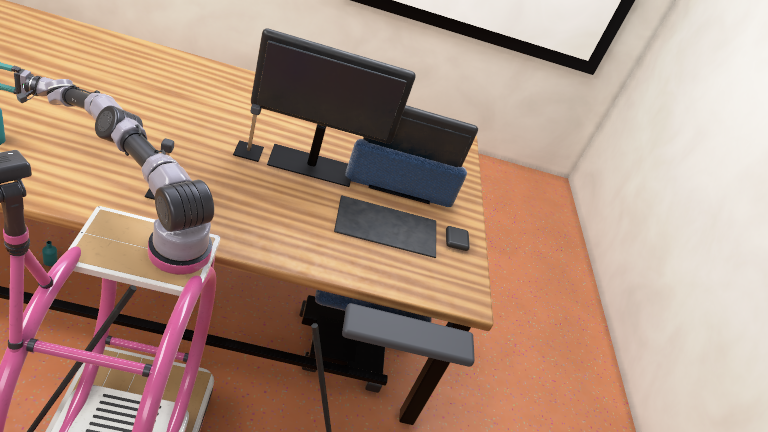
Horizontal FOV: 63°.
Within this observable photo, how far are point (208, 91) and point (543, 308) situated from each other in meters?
2.185

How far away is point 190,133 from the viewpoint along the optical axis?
264.3 centimetres

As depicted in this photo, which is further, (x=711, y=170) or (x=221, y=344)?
(x=711, y=170)

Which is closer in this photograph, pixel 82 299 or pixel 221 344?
pixel 221 344

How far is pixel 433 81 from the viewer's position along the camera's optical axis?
4.340m

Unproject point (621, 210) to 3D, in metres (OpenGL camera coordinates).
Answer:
(1.464, 0.034, -3.862)

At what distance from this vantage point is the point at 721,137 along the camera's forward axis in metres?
3.084

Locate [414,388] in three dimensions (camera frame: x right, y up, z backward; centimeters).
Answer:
(13.1, -73.8, -268.0)

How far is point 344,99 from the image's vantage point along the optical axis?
2.451m

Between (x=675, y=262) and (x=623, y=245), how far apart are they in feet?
1.805

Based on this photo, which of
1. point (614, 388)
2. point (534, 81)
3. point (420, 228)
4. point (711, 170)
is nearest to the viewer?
point (420, 228)

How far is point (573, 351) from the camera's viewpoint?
343.7 centimetres

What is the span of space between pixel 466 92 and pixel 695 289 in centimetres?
206.0

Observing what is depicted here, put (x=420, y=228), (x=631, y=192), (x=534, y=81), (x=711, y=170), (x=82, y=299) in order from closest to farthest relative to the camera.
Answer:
(x=420, y=228), (x=82, y=299), (x=711, y=170), (x=631, y=192), (x=534, y=81)

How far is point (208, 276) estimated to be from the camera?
1873 mm

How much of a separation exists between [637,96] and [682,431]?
7.049 ft

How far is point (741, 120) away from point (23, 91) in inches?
119.92

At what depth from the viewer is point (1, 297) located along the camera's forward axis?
2.495m

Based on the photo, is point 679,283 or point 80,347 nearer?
point 80,347

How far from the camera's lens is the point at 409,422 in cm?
279.1

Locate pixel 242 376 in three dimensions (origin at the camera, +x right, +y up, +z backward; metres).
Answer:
(-0.622, -0.705, -2.752)

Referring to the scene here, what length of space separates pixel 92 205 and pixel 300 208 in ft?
2.459

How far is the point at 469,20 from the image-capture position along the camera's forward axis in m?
3.959
